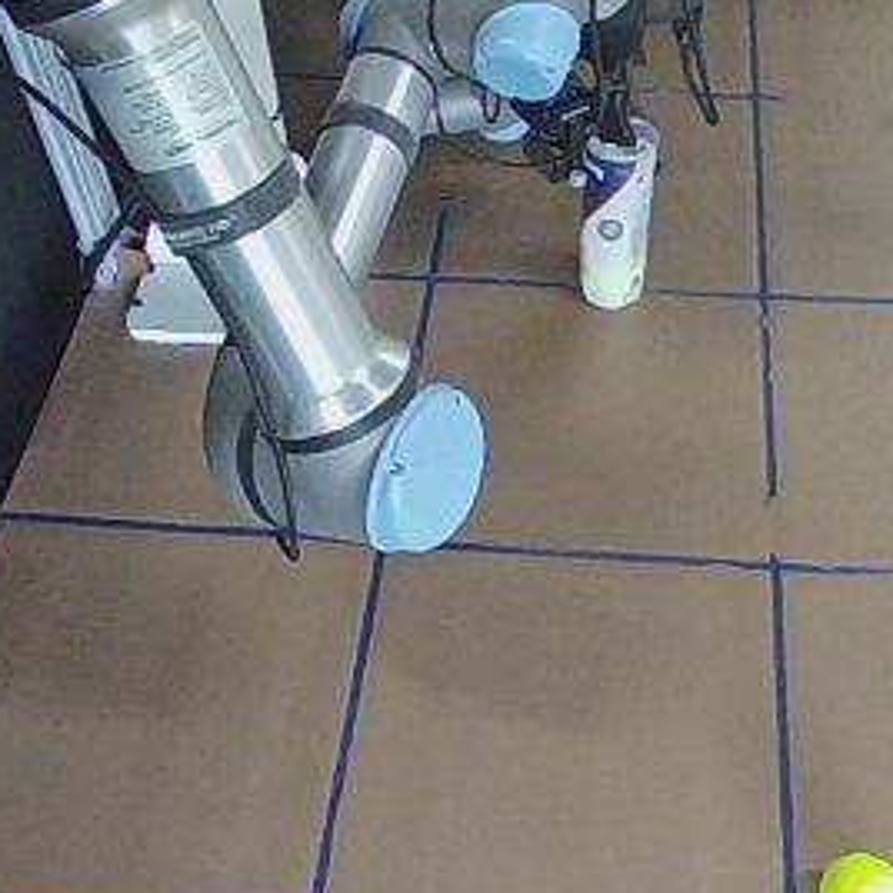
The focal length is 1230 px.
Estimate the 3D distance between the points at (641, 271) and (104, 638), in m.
0.716
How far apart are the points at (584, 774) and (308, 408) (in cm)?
46.0
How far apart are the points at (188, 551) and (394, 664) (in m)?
0.257
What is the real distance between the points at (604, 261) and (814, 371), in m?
0.269
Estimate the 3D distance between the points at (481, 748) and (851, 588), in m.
0.405
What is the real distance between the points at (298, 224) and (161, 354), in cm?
73.3
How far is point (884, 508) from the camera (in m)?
1.286
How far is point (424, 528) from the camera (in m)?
0.844
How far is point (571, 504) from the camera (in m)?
1.282
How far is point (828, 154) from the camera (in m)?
1.627
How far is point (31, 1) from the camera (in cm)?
61.5
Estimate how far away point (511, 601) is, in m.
1.211
